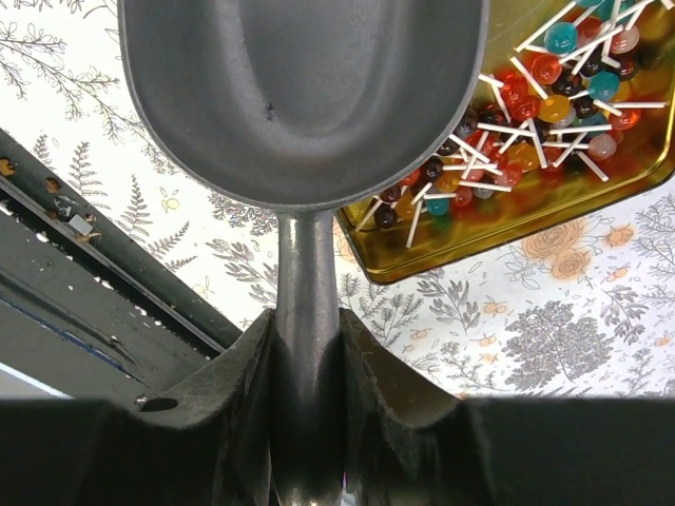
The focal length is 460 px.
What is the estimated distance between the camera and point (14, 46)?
0.646 ft

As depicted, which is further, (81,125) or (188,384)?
(81,125)

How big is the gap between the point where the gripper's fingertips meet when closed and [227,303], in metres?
0.195

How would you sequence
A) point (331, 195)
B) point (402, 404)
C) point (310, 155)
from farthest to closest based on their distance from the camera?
point (310, 155) > point (331, 195) > point (402, 404)

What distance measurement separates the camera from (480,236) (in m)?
0.267

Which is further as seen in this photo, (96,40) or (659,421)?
(96,40)

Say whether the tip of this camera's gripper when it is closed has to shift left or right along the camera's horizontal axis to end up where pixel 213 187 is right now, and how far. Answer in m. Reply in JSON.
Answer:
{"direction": "left", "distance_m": 0.019}

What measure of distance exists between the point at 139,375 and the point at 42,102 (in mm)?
231

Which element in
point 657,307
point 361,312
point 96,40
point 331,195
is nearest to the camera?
point 331,195

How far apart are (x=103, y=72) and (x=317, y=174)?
153 mm

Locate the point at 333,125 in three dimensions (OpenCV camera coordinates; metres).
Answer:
(-0.001, -0.037, 0.133)

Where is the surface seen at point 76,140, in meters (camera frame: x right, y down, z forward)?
(-0.137, -0.059, 0.231)

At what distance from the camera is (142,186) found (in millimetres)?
255

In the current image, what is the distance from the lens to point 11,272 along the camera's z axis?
27.7cm

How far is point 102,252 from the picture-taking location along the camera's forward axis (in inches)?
11.78

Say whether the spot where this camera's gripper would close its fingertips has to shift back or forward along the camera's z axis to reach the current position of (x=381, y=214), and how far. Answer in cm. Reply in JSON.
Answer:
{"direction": "forward", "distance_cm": 13.1}

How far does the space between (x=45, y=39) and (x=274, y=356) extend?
188 mm

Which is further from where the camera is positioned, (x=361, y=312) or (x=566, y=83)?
(x=361, y=312)

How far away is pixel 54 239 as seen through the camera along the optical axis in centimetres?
27.0

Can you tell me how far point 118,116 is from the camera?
22.6 centimetres

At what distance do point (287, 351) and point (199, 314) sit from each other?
24.6cm

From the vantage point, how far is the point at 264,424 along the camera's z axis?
0.104m

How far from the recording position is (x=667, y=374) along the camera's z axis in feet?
1.700

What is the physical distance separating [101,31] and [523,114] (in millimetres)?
212

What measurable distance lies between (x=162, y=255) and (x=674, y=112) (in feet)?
0.947

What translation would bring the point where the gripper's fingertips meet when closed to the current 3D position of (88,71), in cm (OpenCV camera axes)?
(-10.9, -10.7, 6.1)

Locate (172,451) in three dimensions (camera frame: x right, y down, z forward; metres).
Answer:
(-0.017, 0.021, 0.046)
